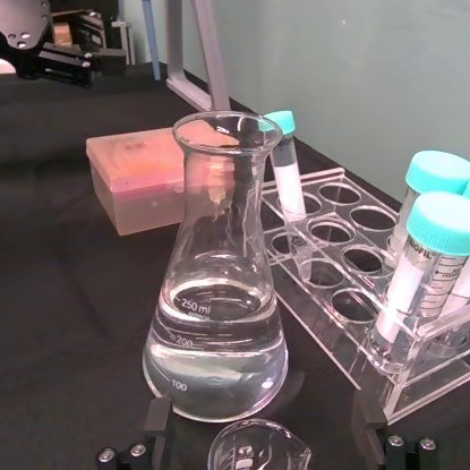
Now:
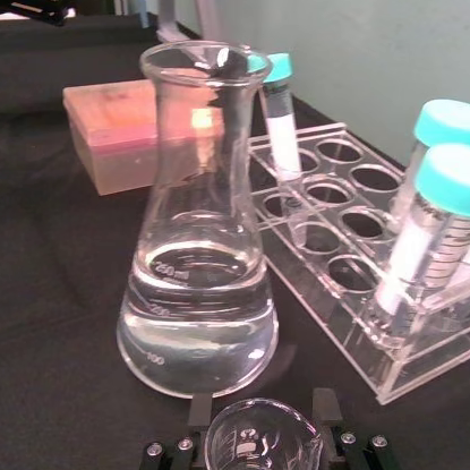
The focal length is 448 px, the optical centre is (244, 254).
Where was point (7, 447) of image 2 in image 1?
[46, 469]
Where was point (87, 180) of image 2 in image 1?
[108, 222]
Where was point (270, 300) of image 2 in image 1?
[281, 331]
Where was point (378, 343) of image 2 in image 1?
[381, 369]
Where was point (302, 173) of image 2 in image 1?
[307, 215]
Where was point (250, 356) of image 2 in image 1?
[264, 383]
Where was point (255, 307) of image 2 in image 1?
[268, 338]
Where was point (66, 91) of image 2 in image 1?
[88, 141]
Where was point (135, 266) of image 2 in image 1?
[161, 302]
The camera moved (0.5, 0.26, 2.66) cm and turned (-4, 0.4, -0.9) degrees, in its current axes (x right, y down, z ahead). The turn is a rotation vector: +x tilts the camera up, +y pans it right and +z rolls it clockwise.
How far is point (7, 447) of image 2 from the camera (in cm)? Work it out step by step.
In image 1: (46, 469)
Lens distortion: small
With the camera's turn undone = (46, 469) rotated by (4, -0.4, 0.9) degrees = (45, 429)
Disparity in x = 45 - 7 = 38 px
Pixels from centre = 45 - 244 = -199 px
Depth = (focal length * move right - pixels from centre * move ahead) / disparity = (448 * 0.5 - (-199) * 2.66) / 38 = (224 - (-529.34)) / 38 = 753.34 / 38 = 19.8 cm
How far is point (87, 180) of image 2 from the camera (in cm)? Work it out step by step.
In image 1: (108, 222)
Lens distortion: small
With the camera's turn undone = (108, 222) rotated by (4, -0.4, 0.9) degrees = (104, 188)
Disparity in x = 104 - 87 = 17 px
Pixels from centre = 104 - 244 = -140 px
Depth = (focal length * move right - pixels from centre * move ahead) / disparity = (448 * 0.5 - (-140) * 2.66) / 17 = (224 - (-372.4)) / 17 = 596.4 / 17 = 35.1 cm
